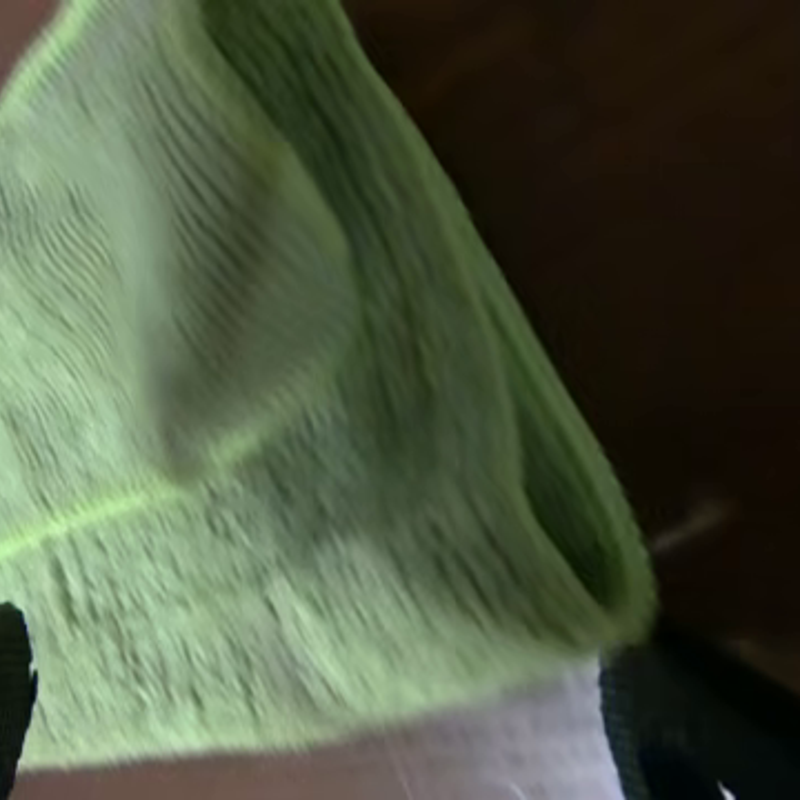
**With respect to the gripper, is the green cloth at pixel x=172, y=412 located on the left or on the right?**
Left.

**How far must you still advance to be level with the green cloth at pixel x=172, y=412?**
Around 3.5 cm.

